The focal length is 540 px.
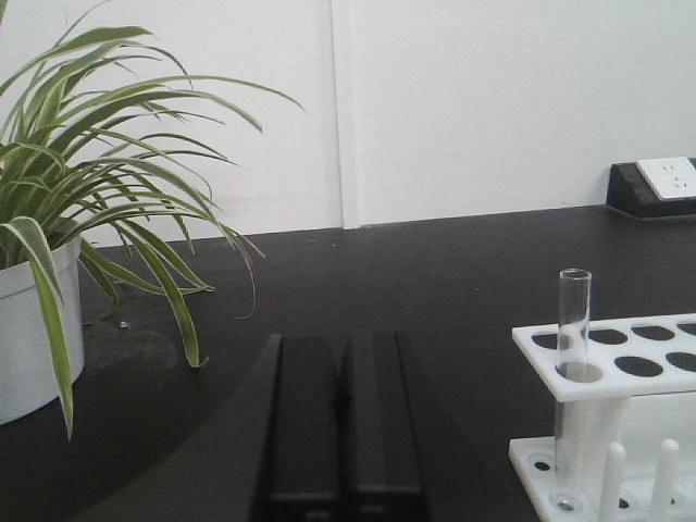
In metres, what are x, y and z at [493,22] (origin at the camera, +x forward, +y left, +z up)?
(0.800, -0.233, 0.321)

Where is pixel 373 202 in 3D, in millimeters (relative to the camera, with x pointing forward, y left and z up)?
(869, -61, 57)

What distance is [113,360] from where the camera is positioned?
51.2 cm

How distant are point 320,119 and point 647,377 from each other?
617 millimetres

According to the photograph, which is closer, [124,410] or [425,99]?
[124,410]

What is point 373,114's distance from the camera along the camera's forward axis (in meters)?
0.823

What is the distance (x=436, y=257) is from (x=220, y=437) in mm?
654

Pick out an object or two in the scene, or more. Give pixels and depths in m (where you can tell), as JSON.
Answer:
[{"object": "plant", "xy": [98, 196]}, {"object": "white rack", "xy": [641, 364], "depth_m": 0.300}]

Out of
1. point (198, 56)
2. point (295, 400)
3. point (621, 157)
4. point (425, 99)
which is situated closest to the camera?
point (295, 400)

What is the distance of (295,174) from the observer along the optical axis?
2.750 feet

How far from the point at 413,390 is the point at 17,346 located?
0.416m

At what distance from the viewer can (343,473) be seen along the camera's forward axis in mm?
77

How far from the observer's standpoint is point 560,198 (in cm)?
90.0

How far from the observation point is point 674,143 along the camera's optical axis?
0.890 metres

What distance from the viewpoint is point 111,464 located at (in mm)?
380

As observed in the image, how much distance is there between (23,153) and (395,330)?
359 millimetres

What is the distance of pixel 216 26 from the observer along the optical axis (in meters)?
0.758

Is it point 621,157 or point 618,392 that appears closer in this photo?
point 618,392
